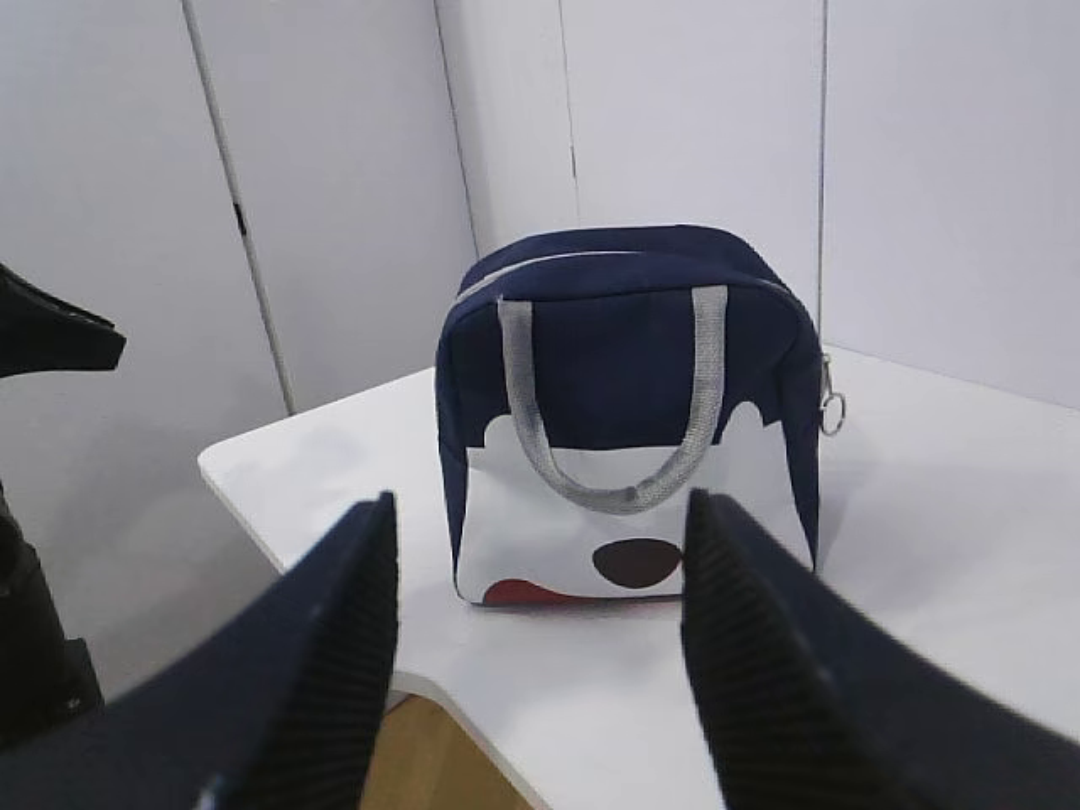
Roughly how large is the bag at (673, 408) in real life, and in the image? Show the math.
True span: about 23.8 cm
Endpoints: (439, 422), (818, 401)
Span in the image = sqrt((818 - 439)^2 + (422 - 401)^2) = 380 px
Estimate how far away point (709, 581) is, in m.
0.104
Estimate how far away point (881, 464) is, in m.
0.664
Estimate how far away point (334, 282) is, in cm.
127.2
